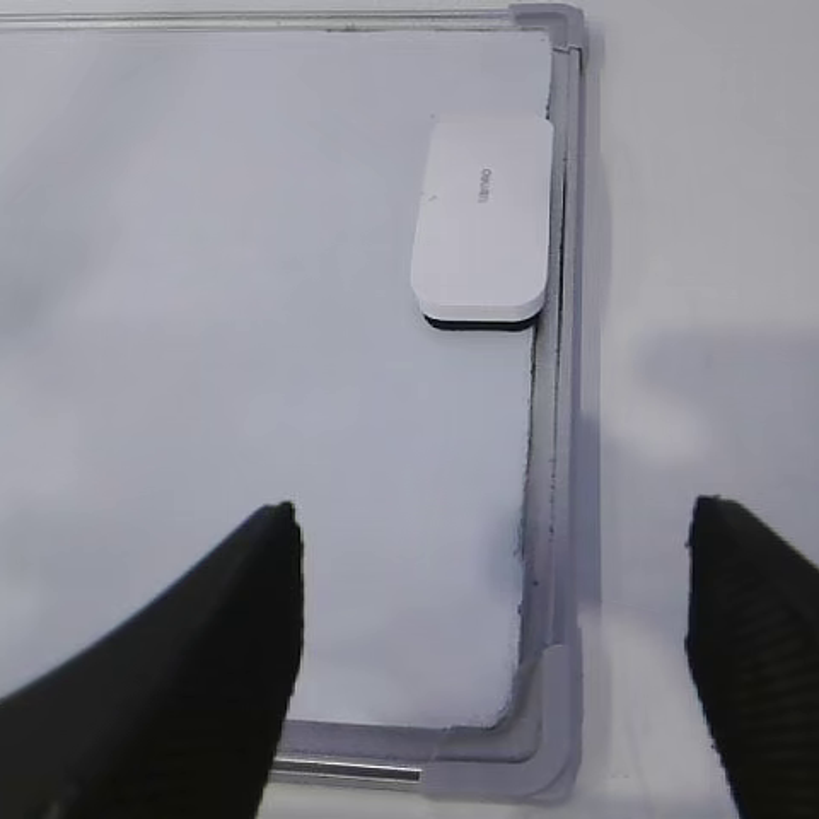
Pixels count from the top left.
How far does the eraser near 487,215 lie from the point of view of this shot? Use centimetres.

about 38.8 cm

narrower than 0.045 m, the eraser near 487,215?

no

